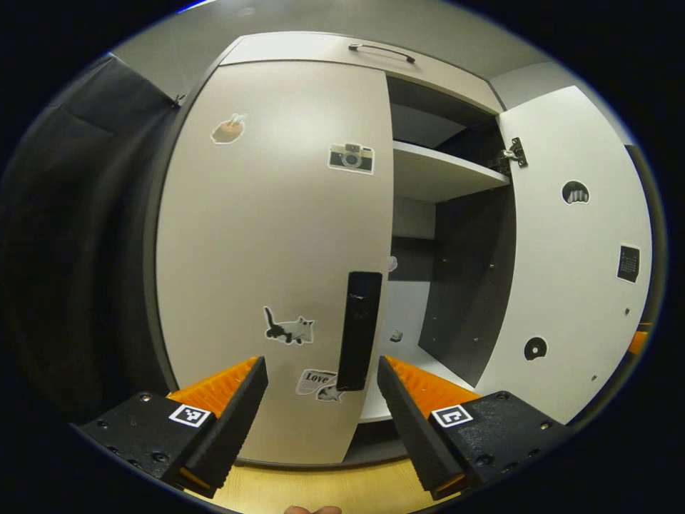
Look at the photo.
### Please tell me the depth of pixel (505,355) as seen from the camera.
26.9 centimetres.

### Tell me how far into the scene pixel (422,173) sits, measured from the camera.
34.3 centimetres.

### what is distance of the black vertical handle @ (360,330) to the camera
19.0 centimetres.

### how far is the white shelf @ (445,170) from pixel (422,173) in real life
4.1 centimetres.

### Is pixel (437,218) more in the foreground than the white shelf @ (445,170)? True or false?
False.

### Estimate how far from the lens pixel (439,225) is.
53.1 centimetres.

